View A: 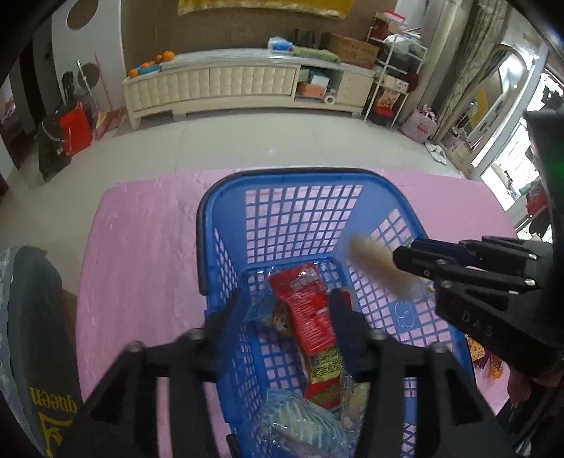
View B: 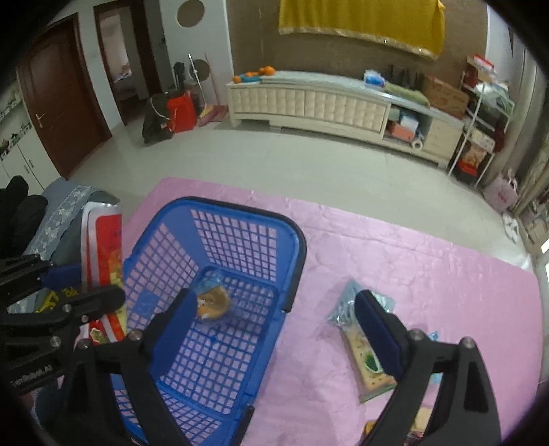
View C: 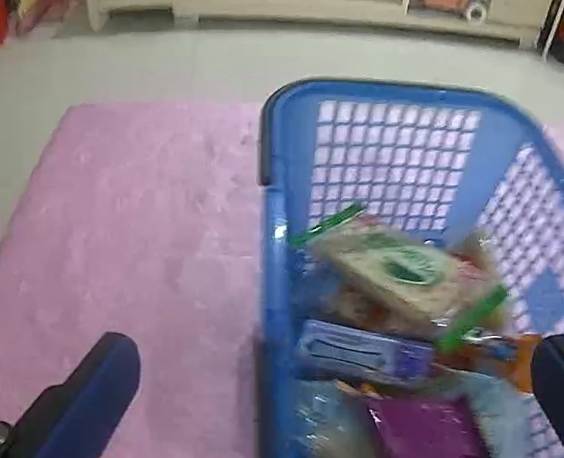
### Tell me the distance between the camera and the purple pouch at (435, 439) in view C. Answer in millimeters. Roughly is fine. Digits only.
182

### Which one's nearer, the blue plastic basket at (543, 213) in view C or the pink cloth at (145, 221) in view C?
blue plastic basket

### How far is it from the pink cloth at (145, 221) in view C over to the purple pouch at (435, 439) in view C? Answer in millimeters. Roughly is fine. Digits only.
270

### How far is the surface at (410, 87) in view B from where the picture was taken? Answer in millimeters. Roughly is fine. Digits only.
979

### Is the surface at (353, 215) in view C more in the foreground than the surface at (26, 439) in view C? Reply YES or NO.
NO

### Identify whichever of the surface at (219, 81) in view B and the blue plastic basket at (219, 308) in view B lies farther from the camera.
surface at (219, 81) in view B

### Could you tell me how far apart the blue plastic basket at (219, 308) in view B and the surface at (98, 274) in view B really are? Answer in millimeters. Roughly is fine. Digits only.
186

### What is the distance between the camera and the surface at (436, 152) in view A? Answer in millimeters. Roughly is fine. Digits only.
1436

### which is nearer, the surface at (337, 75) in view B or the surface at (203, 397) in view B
surface at (203, 397) in view B

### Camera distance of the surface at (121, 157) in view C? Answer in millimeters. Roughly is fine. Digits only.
409

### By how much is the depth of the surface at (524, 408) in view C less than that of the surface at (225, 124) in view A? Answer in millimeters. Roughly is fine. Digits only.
933

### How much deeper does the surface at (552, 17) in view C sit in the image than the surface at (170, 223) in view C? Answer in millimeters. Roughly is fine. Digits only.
1075

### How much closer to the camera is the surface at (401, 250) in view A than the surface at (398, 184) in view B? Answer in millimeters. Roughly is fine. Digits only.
925

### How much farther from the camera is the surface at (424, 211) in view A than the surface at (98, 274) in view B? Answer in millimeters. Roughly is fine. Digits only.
266

